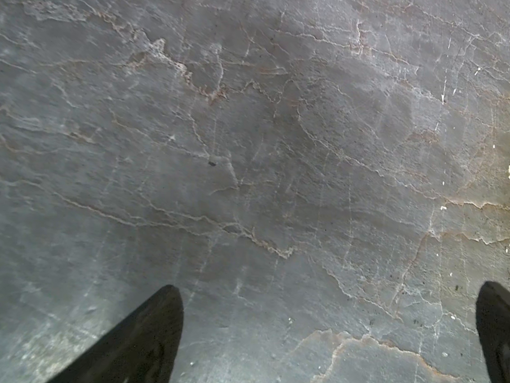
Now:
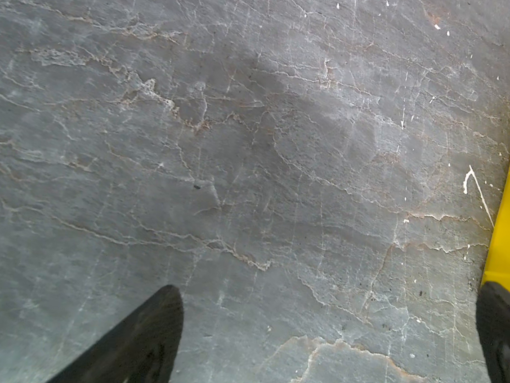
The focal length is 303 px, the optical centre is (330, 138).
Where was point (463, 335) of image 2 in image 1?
hidden
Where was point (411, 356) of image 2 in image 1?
[444, 354]
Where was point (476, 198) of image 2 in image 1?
out of view
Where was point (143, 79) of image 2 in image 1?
[151, 38]
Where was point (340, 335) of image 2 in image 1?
[367, 331]
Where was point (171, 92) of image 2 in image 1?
[182, 55]
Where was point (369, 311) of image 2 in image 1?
[399, 305]
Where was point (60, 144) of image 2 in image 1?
[60, 112]
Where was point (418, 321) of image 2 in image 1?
[452, 317]
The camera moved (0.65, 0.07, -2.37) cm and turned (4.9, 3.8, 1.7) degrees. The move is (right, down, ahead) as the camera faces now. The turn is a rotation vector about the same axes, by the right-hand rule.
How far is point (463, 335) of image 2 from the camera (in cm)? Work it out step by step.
Match in image 1: hidden, so can't triangulate
Depth: about 21.3 cm
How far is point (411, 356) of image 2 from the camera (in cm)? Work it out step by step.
Match in image 1: (444, 354)
Lens distortion: small, but non-square pixels can throw off triangulation
Depth: about 19.1 cm
